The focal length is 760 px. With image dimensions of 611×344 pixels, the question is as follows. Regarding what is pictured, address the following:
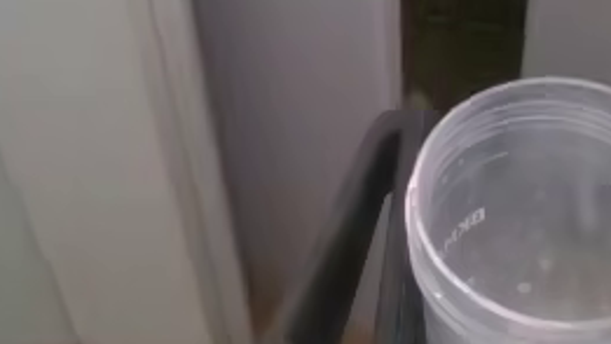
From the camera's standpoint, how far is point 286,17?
3.501ft

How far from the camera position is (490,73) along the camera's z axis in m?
2.076

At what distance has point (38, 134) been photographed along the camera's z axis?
1132 millimetres

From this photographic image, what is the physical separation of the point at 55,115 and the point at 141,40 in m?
0.265

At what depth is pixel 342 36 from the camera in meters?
1.038

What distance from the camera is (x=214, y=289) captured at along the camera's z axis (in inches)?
43.02

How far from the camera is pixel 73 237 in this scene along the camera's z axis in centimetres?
124.5

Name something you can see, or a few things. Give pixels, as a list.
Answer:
- empty-looking ridged tube [555,279]

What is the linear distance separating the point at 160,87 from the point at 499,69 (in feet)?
4.601

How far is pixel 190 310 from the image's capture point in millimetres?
1118

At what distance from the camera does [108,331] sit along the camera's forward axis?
4.462 feet

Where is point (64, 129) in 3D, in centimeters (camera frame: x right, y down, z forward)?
(-30.5, -5.5, 107.7)

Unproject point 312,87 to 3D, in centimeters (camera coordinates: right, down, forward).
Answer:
(1.5, -12.2, 111.9)
